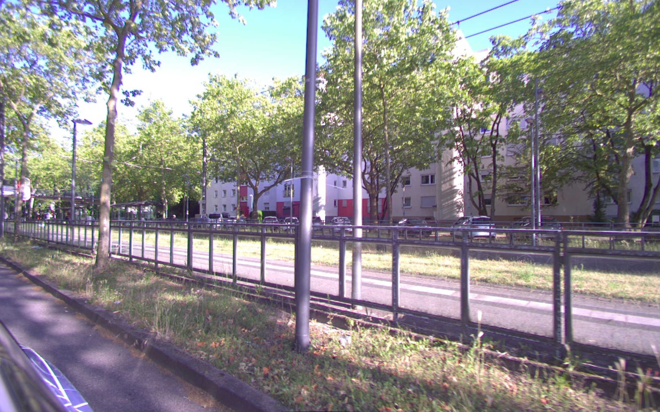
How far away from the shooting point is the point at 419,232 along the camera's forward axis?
14923 mm

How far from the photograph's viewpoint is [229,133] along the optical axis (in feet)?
83.7

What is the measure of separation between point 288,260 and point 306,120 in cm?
787

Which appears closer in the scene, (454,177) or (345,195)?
(454,177)

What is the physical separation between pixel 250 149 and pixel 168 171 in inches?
1063

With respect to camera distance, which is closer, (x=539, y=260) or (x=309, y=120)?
(x=309, y=120)

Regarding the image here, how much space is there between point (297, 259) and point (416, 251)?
4.39m

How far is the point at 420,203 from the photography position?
43.6m

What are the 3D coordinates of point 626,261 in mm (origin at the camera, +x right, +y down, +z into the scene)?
(7708, 1405, 8755)

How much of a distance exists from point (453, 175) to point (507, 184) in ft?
17.2

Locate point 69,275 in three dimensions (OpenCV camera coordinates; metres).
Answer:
(-5.10, 1.38, 6.86)

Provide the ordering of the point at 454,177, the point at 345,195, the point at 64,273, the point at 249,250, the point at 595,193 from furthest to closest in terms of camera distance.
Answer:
1. the point at 345,195
2. the point at 454,177
3. the point at 595,193
4. the point at 249,250
5. the point at 64,273

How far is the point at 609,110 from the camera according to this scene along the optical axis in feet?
64.5

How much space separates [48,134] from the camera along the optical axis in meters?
26.4

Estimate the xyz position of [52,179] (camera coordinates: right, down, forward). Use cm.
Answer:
(-3851, -346, 4839)

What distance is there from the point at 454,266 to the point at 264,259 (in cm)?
561

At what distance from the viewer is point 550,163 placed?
23.9 meters

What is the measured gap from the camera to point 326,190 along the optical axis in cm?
4865

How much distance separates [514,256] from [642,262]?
2875 millimetres

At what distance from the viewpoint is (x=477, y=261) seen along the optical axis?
10.5 metres

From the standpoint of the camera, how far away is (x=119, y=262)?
782cm

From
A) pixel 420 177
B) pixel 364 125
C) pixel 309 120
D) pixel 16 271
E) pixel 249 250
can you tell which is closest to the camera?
pixel 309 120
